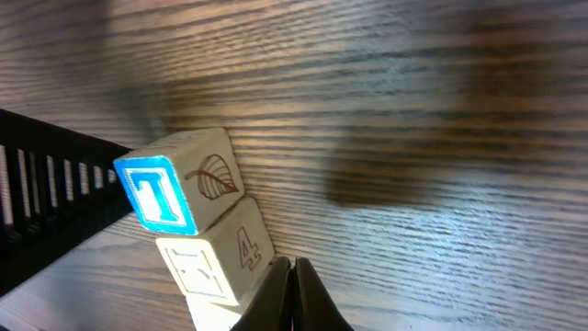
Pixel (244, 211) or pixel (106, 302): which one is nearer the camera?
Should be pixel (244, 211).
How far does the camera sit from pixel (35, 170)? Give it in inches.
3.7 inches.
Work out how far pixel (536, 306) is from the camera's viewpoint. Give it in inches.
Depth: 3.7 inches.
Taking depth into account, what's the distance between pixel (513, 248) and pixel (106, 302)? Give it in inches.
About 11.4 inches, straight-line.
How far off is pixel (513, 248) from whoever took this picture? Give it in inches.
Close to 3.5 inches.
